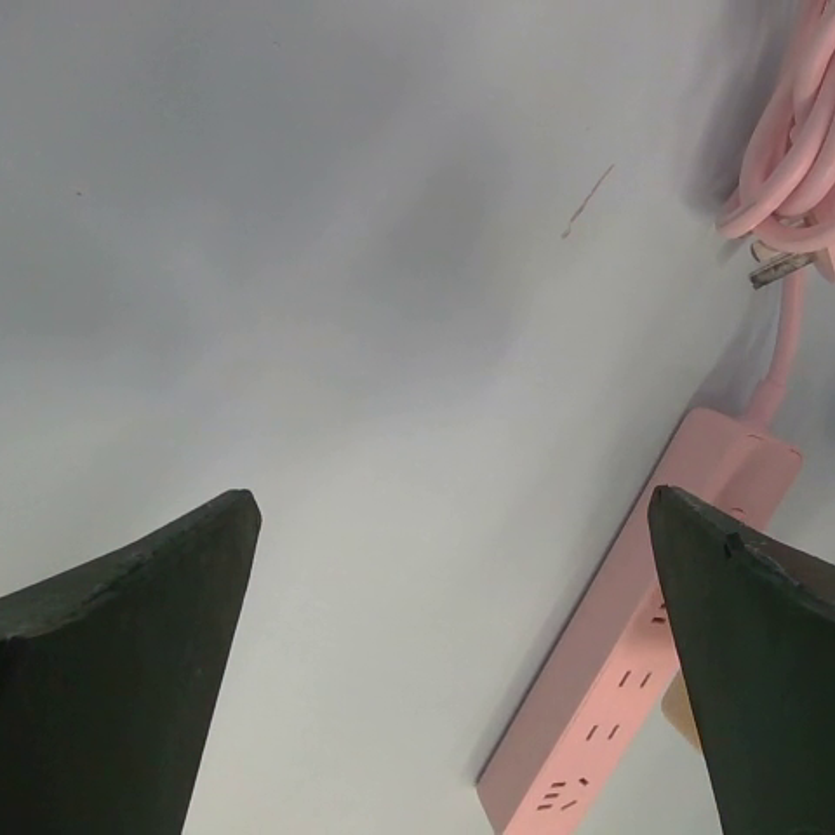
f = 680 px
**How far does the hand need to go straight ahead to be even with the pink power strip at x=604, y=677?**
It's 0.9 centimetres.

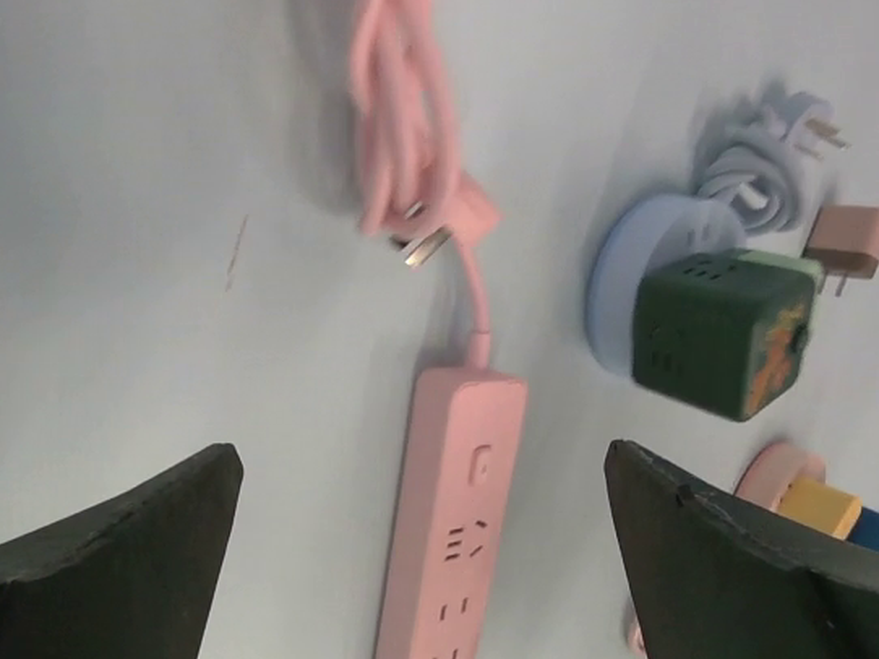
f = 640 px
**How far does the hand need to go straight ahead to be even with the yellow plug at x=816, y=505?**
It's 14.5 centimetres.

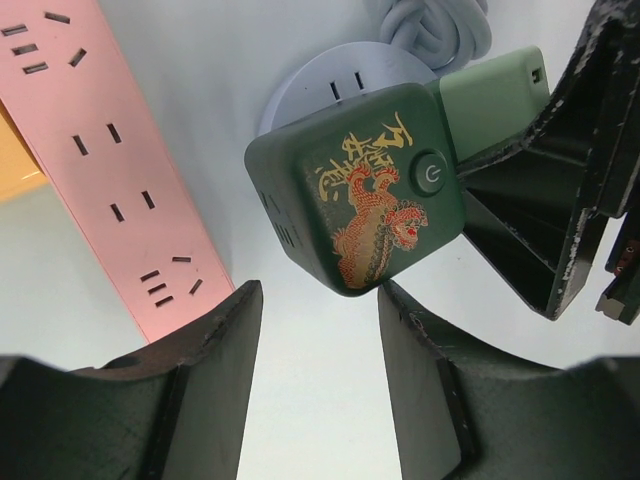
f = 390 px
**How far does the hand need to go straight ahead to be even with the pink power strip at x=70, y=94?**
It's 5.3 centimetres.

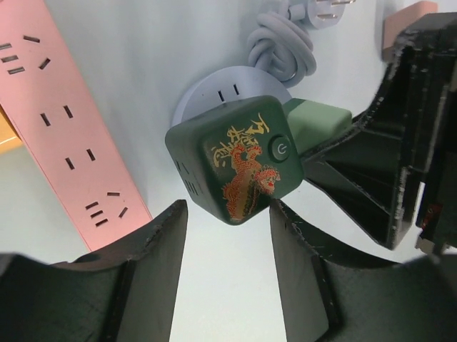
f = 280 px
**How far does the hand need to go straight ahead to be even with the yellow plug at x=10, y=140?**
It's 3.3 centimetres.

